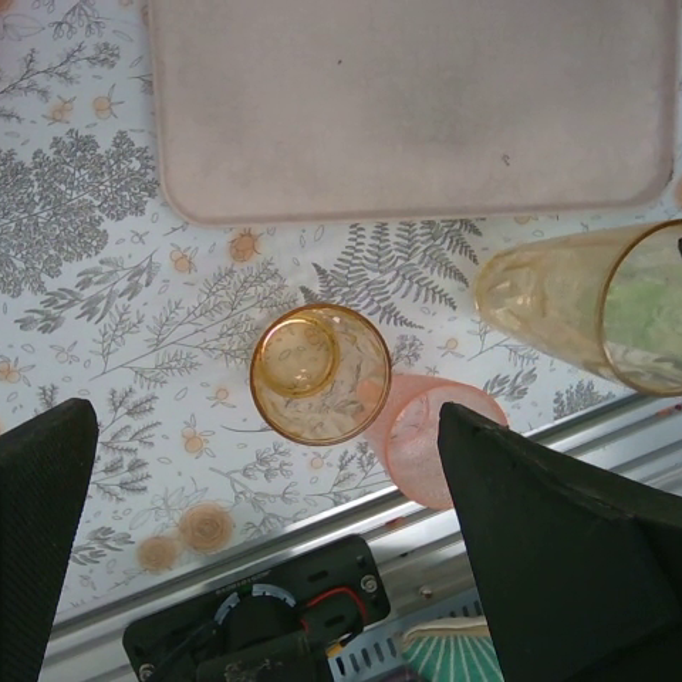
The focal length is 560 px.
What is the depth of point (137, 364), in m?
0.400
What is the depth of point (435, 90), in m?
0.397
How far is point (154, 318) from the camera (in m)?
0.397
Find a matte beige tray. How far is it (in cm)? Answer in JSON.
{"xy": [304, 110], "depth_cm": 38.9}
